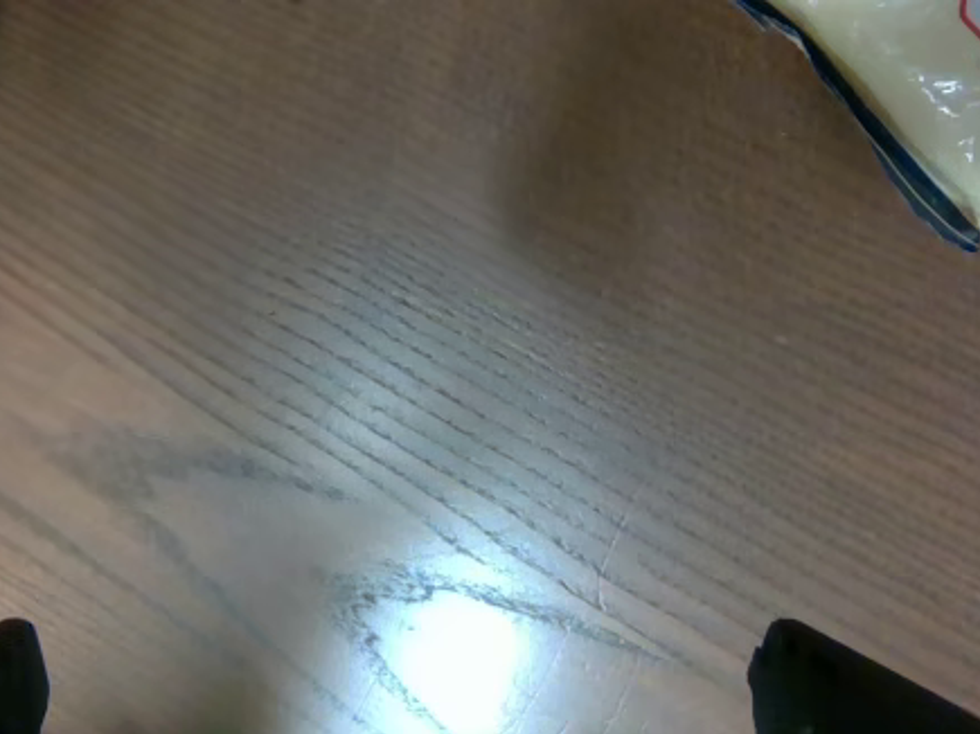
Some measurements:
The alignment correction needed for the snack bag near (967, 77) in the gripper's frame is 10 centimeters right and 7 centimeters up.
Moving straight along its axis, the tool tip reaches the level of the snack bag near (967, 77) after 7 centimeters.
